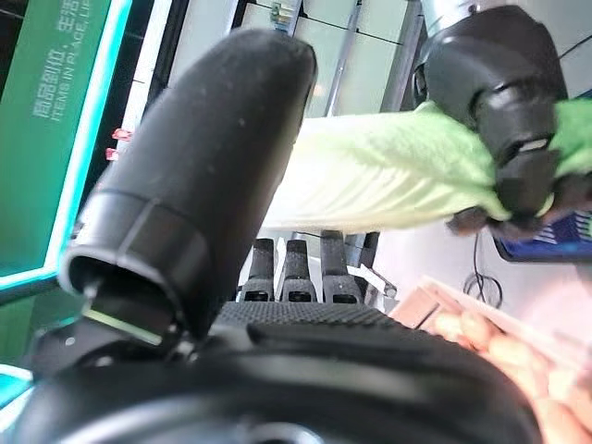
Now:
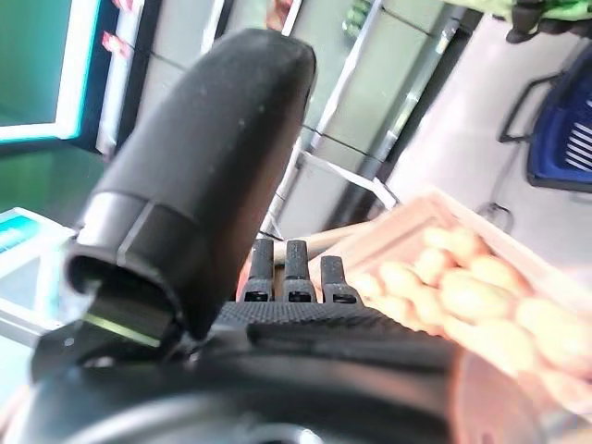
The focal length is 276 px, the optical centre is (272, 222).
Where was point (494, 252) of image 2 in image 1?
[506, 332]
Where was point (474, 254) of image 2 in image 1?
[490, 337]
